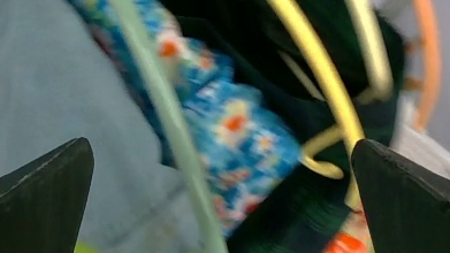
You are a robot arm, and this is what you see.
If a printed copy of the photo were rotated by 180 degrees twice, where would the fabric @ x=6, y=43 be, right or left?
Left.

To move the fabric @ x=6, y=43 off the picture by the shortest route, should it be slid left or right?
Left.

